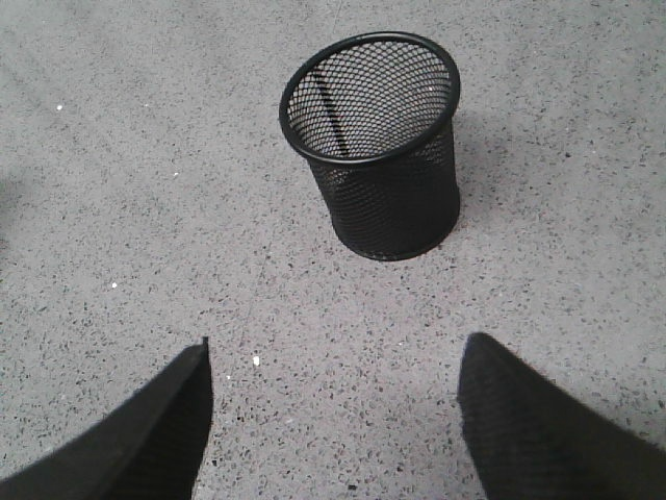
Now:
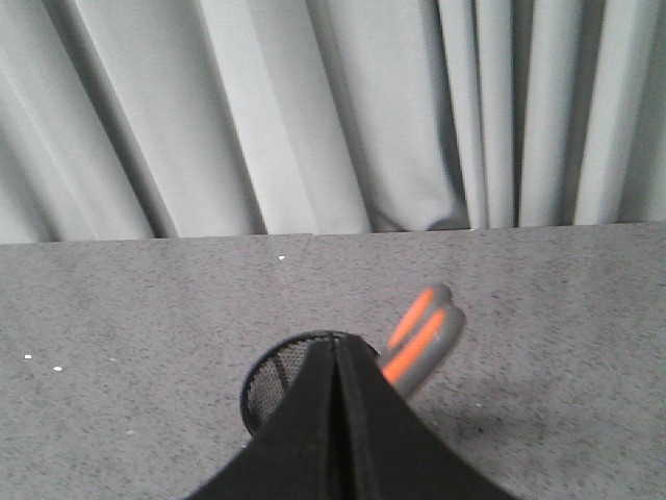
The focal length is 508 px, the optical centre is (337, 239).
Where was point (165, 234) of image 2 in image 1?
out of view
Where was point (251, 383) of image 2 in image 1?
[290, 101]
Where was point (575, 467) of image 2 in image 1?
out of view
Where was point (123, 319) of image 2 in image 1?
[152, 65]
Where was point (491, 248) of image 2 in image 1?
out of view
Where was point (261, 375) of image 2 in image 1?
[302, 93]
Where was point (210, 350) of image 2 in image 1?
[249, 92]
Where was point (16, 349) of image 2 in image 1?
[49, 103]
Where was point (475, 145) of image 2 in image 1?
out of view
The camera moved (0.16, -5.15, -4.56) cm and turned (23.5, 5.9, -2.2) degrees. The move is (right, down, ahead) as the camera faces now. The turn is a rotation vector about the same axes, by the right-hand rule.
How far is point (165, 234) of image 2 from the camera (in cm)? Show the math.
In image 1: out of view, so can't triangulate
Depth ~ 69.0 cm
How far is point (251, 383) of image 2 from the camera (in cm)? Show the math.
In image 1: (290, 101)
Lens distortion: small
Without the rotation = (290, 101) rotated by (-23.5, -5.9, 2.2) degrees = (239, 310)
Parallax in y = 310 - 383 = -73 px
Pixels from centre = 310 - 239 = 71 px
Depth = (focal length * move down - pixels from centre * move ahead) / parallax = (508 * (-5.15) - 71 * (-4.56)) / (-73) = (-2616.2 - (-323.76)) / (-73) = -2292.44 / (-73) = 31.4 cm
